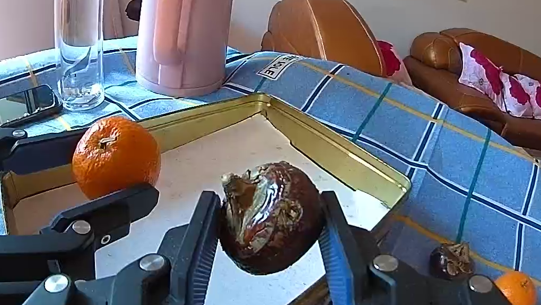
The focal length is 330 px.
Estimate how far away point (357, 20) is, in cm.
133.3
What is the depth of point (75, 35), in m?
0.324
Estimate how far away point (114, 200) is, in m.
0.121
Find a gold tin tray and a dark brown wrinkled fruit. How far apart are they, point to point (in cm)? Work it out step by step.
Gold tin tray: pixel (336, 154), depth ~ 31.5 cm
Dark brown wrinkled fruit: pixel (271, 221), depth ~ 9.6 cm
Difference across the image ~ 6.8 cm
Depth difference = 31.5 - 9.6 = 21.9 cm
Total distance = sqrt(difference across the image**2 + depth difference**2) = sqrt(6.8**2 + 21.9**2) = 22.9 cm
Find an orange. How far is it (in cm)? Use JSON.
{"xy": [115, 157], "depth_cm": 13.5}
